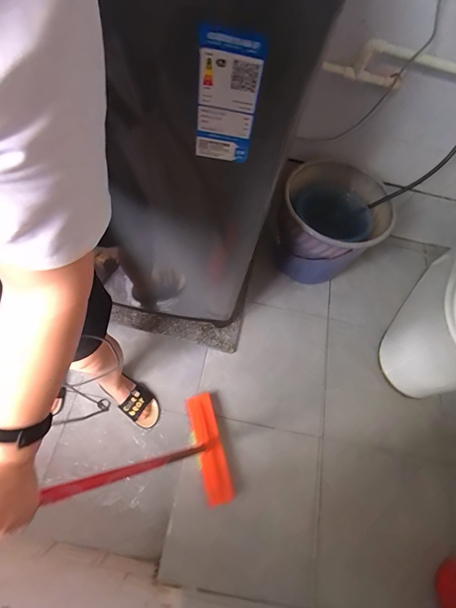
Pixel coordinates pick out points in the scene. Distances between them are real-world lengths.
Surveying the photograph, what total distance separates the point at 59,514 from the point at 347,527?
31.16 inches

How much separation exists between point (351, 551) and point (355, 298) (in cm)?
75.1

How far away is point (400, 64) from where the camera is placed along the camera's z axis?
683mm

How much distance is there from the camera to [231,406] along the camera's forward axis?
93.3 cm

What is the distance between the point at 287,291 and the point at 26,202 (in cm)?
97.7

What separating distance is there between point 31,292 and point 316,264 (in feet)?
2.67

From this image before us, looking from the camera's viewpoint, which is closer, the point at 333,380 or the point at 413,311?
the point at 413,311

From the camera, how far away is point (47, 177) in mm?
180

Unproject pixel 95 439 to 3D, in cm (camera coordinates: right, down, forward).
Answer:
(-41.6, 42.7, 96.1)

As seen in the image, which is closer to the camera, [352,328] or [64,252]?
[64,252]

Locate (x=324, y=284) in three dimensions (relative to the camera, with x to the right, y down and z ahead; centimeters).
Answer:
(35.8, -7.2, 113.6)

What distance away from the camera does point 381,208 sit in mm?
935

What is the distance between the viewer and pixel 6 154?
0.510 feet

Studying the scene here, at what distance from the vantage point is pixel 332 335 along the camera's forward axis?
42.97 inches

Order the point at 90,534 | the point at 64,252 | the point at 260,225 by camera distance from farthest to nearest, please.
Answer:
the point at 90,534
the point at 260,225
the point at 64,252

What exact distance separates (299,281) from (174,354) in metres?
0.52

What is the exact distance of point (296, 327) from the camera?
105.2 centimetres

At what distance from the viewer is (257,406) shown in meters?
0.93

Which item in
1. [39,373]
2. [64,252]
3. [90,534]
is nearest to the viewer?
[64,252]

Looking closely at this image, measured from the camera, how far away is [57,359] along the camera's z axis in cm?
30.8

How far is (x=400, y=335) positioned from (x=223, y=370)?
578 millimetres

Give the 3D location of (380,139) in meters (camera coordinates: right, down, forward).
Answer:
(0.505, -0.545, 1.018)

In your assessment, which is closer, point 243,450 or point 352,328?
point 243,450
